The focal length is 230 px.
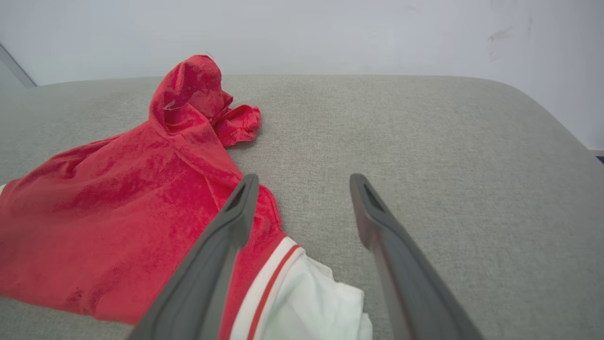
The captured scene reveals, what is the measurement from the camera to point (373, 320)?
0.151m

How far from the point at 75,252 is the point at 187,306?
0.203 meters

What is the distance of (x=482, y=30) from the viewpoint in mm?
476

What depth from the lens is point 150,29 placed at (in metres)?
0.569

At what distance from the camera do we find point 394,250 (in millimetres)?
72

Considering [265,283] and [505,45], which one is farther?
[505,45]

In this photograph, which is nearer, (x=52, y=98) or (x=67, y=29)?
(x=52, y=98)

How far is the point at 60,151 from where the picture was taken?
0.919ft

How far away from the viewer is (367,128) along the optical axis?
0.919 ft

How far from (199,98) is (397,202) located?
22.8 cm

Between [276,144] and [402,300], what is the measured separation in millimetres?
221

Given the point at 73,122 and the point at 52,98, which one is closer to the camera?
the point at 73,122

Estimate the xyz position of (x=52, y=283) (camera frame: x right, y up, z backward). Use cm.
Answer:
(-19.0, -9.0, -16.5)

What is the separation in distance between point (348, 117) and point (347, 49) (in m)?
0.328

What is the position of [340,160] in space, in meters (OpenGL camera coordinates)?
(0.043, 0.007, -0.245)

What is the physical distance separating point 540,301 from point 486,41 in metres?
0.560

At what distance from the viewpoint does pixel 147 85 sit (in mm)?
417

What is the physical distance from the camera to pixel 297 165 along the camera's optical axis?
241 mm

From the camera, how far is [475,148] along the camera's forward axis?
25.3 centimetres

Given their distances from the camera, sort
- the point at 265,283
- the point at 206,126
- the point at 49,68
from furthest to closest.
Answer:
1. the point at 49,68
2. the point at 206,126
3. the point at 265,283

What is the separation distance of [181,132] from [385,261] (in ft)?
0.669

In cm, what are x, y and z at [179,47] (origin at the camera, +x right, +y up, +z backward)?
(-31.4, 31.2, -59.1)

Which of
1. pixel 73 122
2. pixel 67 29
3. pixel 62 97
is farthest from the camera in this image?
pixel 67 29
